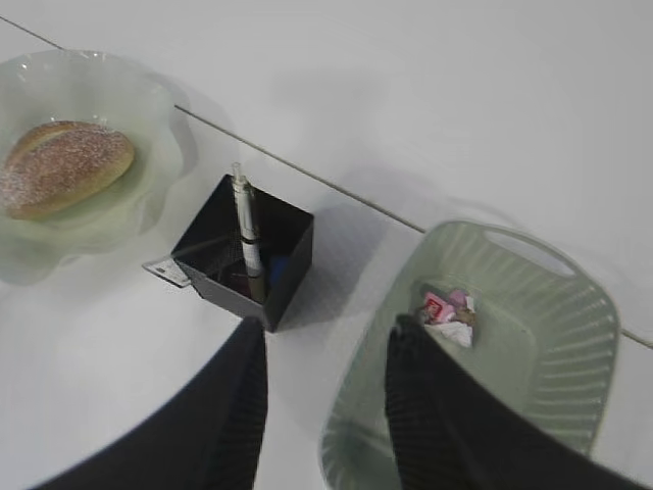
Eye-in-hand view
<question>I need to line up with the bread. How far sideways? (Unit: centimetres) Positive means left.</question>
<answer>20.1</answer>
<question>Is the bread still farther away than 60 centimetres along the line the tool tip is pointing? Return a boolean.</question>
<answer>False</answer>
